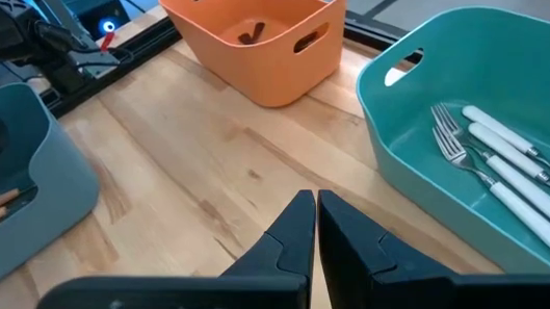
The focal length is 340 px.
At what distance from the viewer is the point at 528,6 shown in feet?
5.907

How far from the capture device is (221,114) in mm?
498

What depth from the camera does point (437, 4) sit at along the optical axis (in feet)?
6.581

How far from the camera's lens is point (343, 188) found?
14.78 inches

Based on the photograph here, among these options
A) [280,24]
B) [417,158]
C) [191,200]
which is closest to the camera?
[417,158]

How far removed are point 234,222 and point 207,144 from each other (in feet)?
0.435

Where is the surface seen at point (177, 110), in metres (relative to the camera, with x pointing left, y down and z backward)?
(0.150, -0.068, -0.529)

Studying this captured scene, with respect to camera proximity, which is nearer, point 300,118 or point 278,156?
point 278,156

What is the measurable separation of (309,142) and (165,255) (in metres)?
0.212

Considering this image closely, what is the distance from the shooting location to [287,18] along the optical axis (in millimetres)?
578

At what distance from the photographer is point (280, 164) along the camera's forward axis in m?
0.416

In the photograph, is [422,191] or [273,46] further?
[273,46]

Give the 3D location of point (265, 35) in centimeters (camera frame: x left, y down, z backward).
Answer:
(1.7, -21.3, -60.8)

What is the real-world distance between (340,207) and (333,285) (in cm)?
2.0

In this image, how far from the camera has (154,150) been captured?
48.5cm

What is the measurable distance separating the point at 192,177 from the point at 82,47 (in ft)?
1.380

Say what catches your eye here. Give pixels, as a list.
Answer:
- green bin (427, 173)

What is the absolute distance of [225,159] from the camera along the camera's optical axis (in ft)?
1.455
